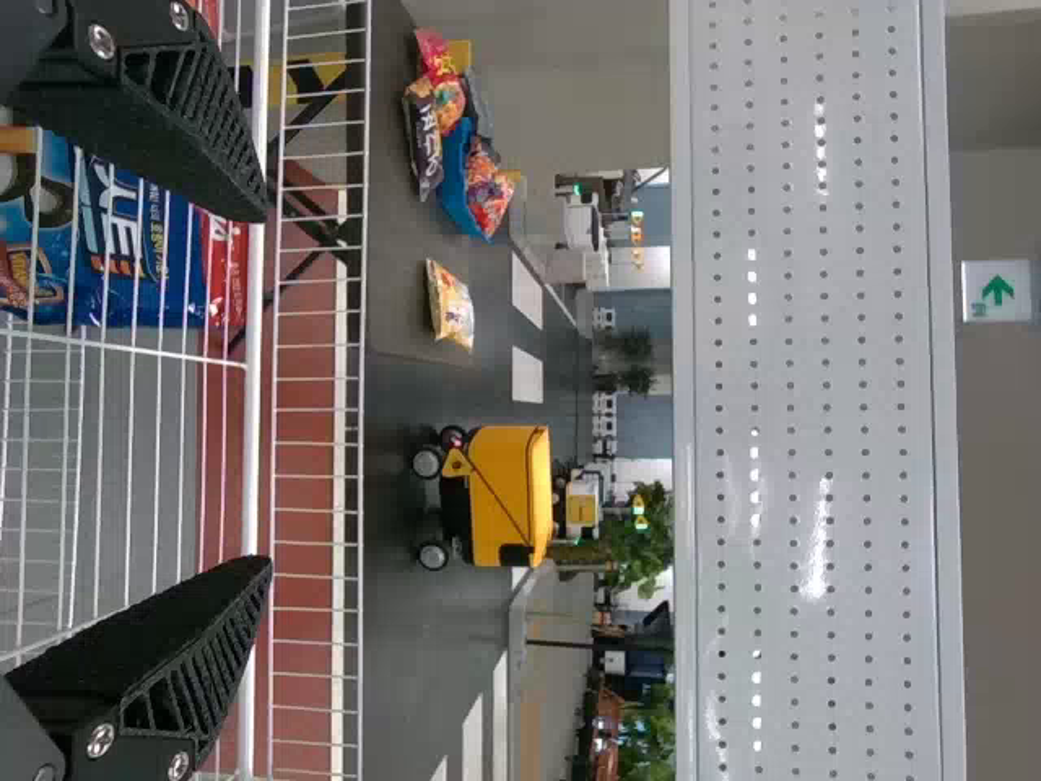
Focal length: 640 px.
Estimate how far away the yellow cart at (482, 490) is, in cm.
347.8
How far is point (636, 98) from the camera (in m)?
1.869
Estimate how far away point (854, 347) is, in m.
0.459
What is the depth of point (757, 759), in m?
0.453
